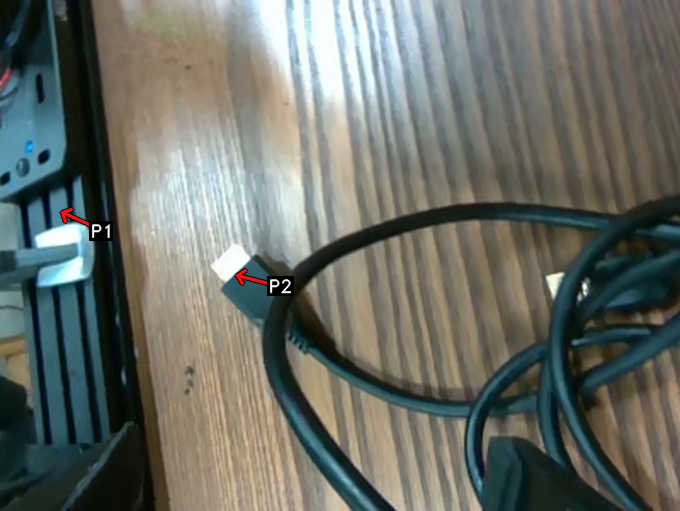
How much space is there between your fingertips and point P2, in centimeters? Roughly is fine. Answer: 13 centimetres
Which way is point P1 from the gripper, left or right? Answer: left
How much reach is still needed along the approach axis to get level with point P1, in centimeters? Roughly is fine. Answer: 18 centimetres
